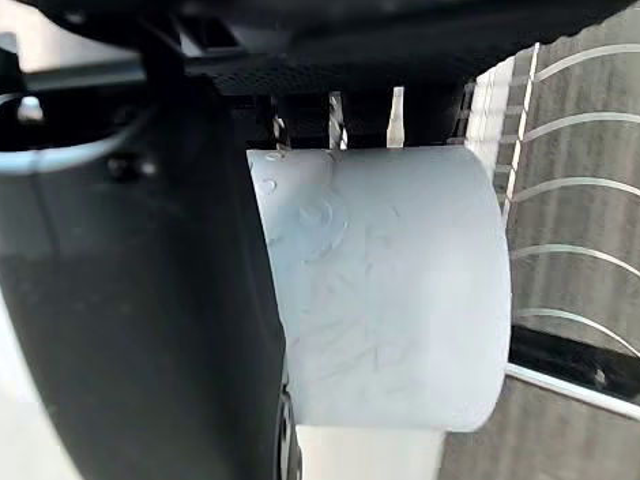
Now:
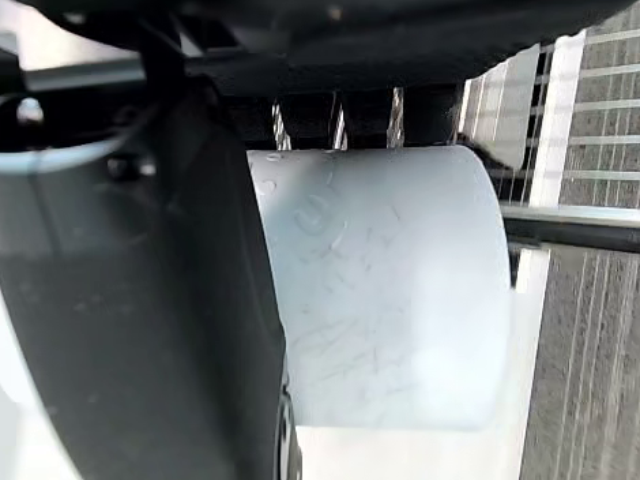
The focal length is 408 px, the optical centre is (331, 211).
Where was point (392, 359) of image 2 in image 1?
moved
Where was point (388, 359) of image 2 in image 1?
moved
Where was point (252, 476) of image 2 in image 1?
on the gripper
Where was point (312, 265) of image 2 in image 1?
moved
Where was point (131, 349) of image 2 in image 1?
on the gripper
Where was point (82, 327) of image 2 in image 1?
on the gripper
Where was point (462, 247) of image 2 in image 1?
moved
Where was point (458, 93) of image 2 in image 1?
on the gripper
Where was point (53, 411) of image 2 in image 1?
on the gripper
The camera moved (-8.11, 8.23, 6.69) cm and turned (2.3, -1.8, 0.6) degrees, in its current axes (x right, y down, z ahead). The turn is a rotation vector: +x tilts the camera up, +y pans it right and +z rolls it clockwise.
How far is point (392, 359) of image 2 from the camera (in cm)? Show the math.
In image 1: it moved, so can't triangulate
Depth ≈ 8.5 cm
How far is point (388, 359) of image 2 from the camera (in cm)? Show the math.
In image 1: it moved, so can't triangulate
Depth ≈ 8.5 cm
